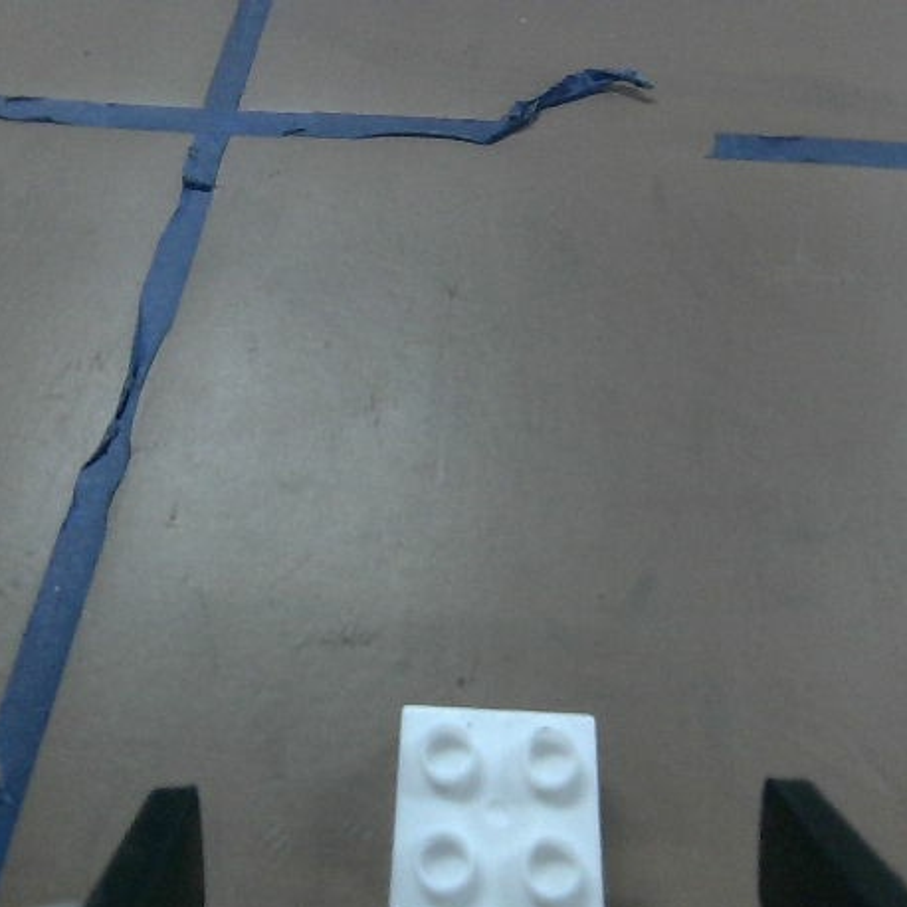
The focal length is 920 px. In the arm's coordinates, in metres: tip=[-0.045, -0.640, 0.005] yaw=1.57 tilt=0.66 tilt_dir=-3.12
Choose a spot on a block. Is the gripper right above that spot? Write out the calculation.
Block: at (498, 830)
Where the gripper would land: (477, 813)
Offset right in the image ≈ 0.002 m
Offset up in the image ≈ -0.007 m
Image right, in the arm's axes = (cos(yaw), sin(yaw)) = (cos(1.57), sin(1.57)) = (0.001, 1.000)
Image up, in the arm's axes = (-sin(yaw), cos(yaw)) = (-1.000, 0.001)
Move = offset right · image right + offset up · image up = 0.002 · (0.001, 1.000) + (-0.007) · (-1.000, 0.001) = (0.007, 0.002) m
Target = tip + move = (-0.045, -0.640) + (0.007, 0.002) = (-0.038, -0.638) m
Length of the move = √(0.007² + 0.002²) = 0.007 m
Lined up (within 0.02 m)? 0.007 < 0.02, so yes
